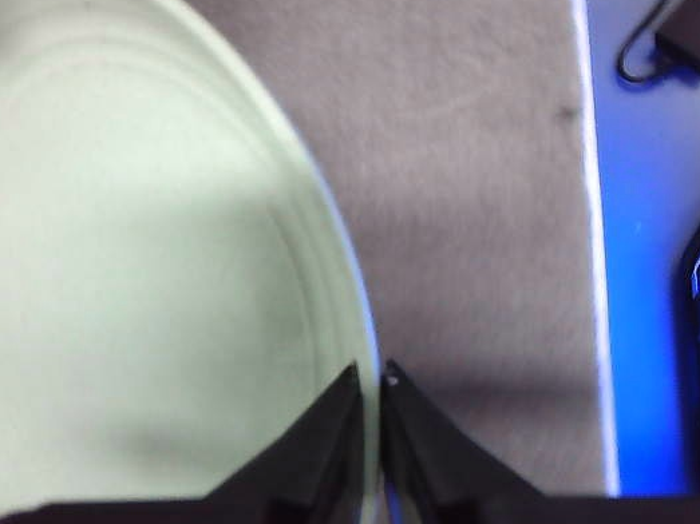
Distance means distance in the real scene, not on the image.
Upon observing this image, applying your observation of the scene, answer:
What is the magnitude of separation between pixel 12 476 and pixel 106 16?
0.140 meters

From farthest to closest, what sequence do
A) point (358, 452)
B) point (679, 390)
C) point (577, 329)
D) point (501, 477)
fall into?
1. point (679, 390)
2. point (577, 329)
3. point (358, 452)
4. point (501, 477)

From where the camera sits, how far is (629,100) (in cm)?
100.1

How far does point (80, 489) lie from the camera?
0.599ft

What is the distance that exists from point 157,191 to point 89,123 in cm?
2.6

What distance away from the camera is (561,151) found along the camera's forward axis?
25.6 centimetres

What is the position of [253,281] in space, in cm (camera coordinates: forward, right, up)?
(14.9, -2.3, -0.5)

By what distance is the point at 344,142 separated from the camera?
30.4 centimetres

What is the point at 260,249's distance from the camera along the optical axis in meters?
0.147

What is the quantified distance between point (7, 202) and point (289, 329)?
9.2 centimetres

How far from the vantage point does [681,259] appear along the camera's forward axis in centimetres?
93.7

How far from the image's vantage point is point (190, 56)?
142 mm

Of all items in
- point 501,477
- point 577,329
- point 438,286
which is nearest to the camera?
point 501,477

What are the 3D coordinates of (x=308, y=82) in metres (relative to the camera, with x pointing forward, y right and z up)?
(0.318, -0.022, 0.094)

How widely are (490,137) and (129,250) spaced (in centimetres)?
17.0

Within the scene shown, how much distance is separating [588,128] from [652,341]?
0.805 meters

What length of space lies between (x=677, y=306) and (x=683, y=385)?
0.396 feet

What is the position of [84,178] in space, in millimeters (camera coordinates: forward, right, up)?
(164, -70, 22)

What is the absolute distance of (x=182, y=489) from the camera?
6.67 inches

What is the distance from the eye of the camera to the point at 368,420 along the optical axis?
0.390 feet

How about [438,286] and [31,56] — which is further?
[438,286]

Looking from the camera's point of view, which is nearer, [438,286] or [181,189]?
[181,189]

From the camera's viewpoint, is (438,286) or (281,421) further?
(438,286)
